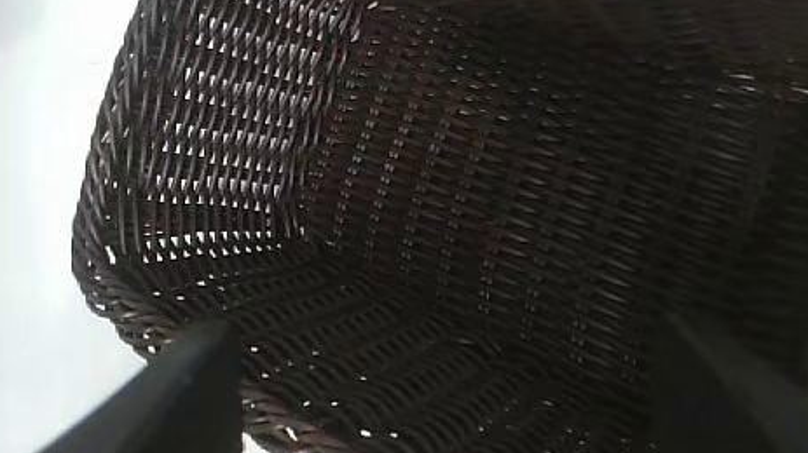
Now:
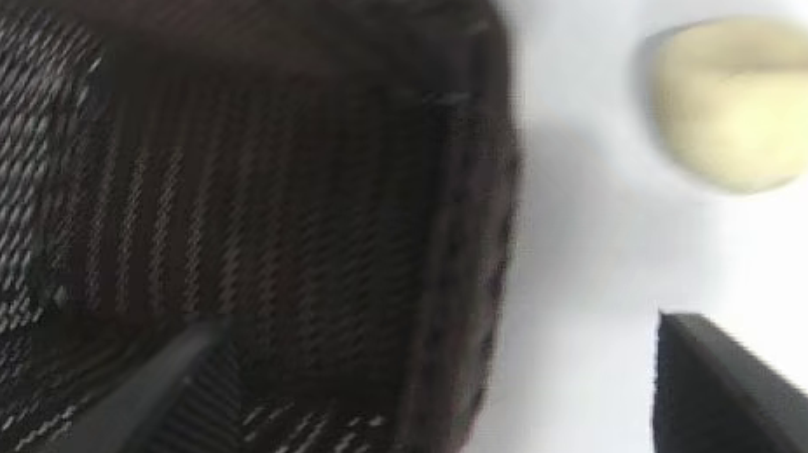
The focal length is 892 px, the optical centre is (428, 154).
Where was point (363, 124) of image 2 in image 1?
[678, 101]
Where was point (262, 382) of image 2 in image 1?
[516, 369]
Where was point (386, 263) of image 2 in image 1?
[685, 265]
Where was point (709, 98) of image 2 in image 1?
out of view
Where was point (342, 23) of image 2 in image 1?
out of view
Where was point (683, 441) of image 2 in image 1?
on the gripper
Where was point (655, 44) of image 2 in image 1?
out of view
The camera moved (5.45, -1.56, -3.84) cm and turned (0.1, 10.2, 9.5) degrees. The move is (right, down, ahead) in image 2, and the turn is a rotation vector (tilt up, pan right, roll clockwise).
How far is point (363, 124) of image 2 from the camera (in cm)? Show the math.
Same point in image 1: (678, 101)
Lens distortion: small
With the camera's turn undone = (678, 101) rotated by (-0.1, -10.2, -9.5) degrees = (502, 78)
Disparity in x = 502 − 363 = 139 px
Pixels from centre = 502 − 428 = 74 px
Depth = (focal length × move right − pixels from centre × move ahead) ÷ disparity = (892 × 5.45 − 74 × (-3.84)) ÷ 139 = (4861.4 − (-284.16)) ÷ 139 = 5145.56 ÷ 139 = 37.0 cm
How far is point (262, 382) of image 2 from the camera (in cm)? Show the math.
Same point in image 1: (516, 369)
Lens distortion: small
With the camera's turn undone = (516, 369) rotated by (-0.1, -10.2, -9.5) degrees = (392, 365)
Disparity in x = 392 − 262 = 130 px
Pixels from centre = 392 − 428 = -36 px
Depth = (focal length × move right − pixels from centre × move ahead) ÷ disparity = (892 × 5.45 − (-36) × (-3.84)) ÷ 130 = (4861.4 − 138.24) ÷ 130 = 4723.16 ÷ 130 = 36.3 cm
